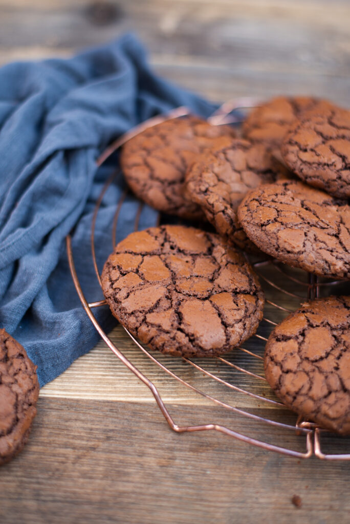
The cracked chocolate crust at (183, 291) sits 0.287 m from the camera.
The camera depth at the spot at (317, 414) is 0.258 m.
A string stretched from the cracked chocolate crust at (183, 291) to the spot at (225, 394) would measure 0.057 m.
